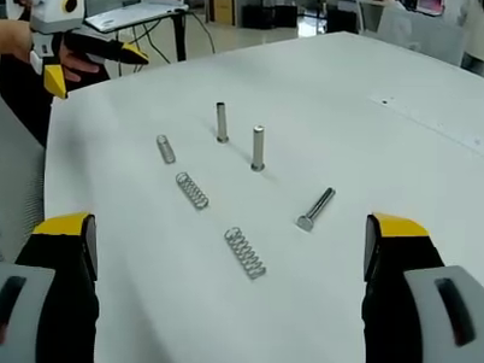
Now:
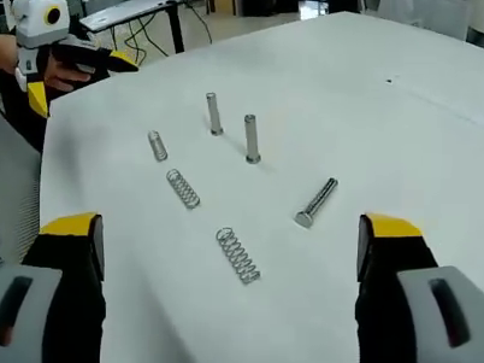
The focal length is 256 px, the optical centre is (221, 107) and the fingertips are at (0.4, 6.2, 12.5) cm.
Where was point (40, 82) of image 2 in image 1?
[57, 65]
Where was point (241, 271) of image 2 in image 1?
[248, 268]
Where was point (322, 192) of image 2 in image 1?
[321, 200]
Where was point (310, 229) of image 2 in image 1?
[310, 233]
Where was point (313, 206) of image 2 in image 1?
[314, 212]
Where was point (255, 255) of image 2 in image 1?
[261, 253]
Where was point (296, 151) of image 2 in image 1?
[297, 162]
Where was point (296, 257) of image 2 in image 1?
[298, 257]
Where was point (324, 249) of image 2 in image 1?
[324, 251]
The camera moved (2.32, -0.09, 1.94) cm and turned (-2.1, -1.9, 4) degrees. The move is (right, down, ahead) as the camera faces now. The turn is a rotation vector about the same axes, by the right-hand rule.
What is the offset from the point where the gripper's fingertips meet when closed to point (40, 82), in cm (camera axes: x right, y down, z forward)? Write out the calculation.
Same point in image 1: (57, 65)
Lens distortion: too large to triangulate
Depth ~ 24.2 cm
Right of the camera ~ -21.1 cm
Down from the camera ~ -2.9 cm
Offset = (right, down, depth) - fingertips = (-21.1, -2.9, 24.2) - (0.4, 6.2, 12.5) = (-21.5, -9.1, 11.7) cm
Between the fingers? no
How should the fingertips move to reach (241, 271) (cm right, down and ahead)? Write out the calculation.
Same point in image 1: (248, 268)
Lens distortion: too large to triangulate
Depth ~ 17.1 cm
Right of the camera ~ 1.6 cm
Down from the camera ~ 12.9 cm
Offset = (right, down, depth) - fingertips = (1.6, 12.9, 17.1) - (0.4, 6.2, 12.5) = (1.2, 6.7, 4.6) cm
Between the fingers? no
